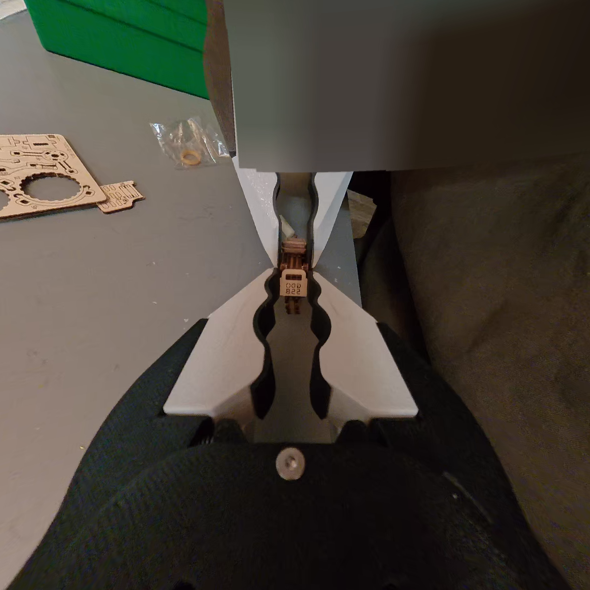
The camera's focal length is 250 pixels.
How far away from the viewer does the spot at pixel (5, 44) sit (mm)? Number only.
Answer: 258
How much distance separates the camera from the spot at pixel (267, 213) (mm)? Number only.
Answer: 138
How far are the spot at pixel (515, 238) and the spot at pixel (78, 198) from each other (mm)? Number only.
Answer: 301
